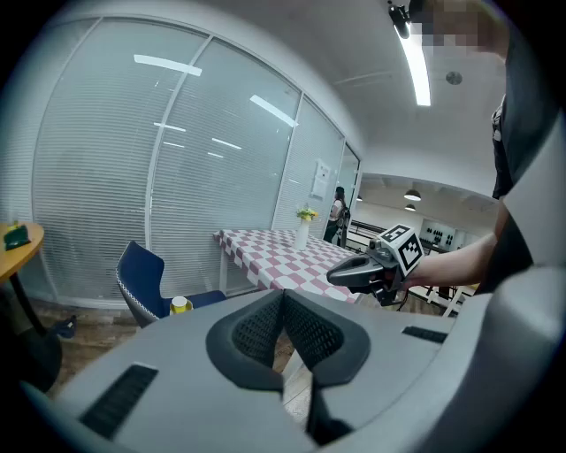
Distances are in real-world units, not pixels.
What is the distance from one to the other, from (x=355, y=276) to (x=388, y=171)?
3.16 metres

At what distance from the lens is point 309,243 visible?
4.193 ft

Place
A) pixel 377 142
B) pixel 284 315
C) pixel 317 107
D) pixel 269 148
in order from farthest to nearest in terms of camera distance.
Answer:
1. pixel 377 142
2. pixel 317 107
3. pixel 269 148
4. pixel 284 315

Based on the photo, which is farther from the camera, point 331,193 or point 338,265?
point 331,193

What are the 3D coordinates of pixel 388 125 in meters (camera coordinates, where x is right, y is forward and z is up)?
(2.397, 2.153, 2.324)

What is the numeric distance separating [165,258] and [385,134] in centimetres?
427.5

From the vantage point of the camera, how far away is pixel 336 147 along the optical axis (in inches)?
76.83

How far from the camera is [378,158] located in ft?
7.93

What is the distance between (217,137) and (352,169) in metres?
2.63

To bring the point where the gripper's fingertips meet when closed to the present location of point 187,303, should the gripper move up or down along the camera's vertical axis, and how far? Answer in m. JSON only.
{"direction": "down", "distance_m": 0.376}

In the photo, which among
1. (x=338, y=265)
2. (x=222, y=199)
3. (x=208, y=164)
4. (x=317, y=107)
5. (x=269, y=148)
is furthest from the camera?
(x=317, y=107)

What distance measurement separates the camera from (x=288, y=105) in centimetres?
120.5

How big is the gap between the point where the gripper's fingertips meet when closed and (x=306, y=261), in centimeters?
76.4

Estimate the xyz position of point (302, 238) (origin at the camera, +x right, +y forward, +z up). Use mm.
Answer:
(137, 1042, -102)

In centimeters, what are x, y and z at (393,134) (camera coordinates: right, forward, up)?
(241.4, 212.3, 202.8)

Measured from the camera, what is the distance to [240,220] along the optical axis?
122.2 centimetres

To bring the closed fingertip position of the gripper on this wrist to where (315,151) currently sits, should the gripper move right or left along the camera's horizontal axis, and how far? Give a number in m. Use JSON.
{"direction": "right", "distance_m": 0.408}

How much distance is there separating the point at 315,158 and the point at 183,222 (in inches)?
66.80

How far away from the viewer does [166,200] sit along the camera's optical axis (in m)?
0.78

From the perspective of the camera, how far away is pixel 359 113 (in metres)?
2.16

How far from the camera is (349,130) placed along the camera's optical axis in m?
2.03

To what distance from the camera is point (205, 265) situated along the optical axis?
109.1 centimetres

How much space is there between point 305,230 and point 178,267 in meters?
1.12

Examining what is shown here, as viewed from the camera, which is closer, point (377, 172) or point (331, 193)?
point (331, 193)

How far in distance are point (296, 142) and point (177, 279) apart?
1.87 meters

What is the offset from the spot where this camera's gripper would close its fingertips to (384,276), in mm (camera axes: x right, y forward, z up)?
(175, 92, -40)

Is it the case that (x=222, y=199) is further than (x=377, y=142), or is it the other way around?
(x=377, y=142)
